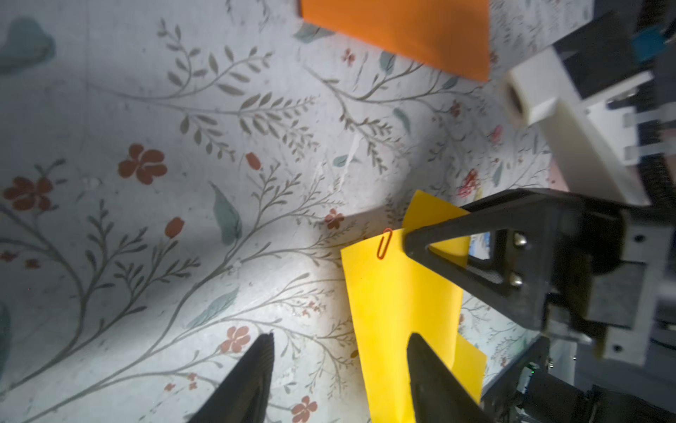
what sideways move puts the gripper in line with the orange document? (Unit: cm) Roughly is fine. -> 8 cm right
Compute the up-down displacement of the orange document from the gripper's pointing axis in the gripper's frame. (Unit: cm) Roughly is fine. -> 12 cm up
How far forward, along the gripper's axis, is the orange clip from the tips of the jaws? (Unit: cm) Roughly is fine. -> approx. 6 cm
Would moving the gripper 40 cm in its pointing direction leave it still before the orange document? Yes or no? -> no
Align with the orange clip: left or right? -> right
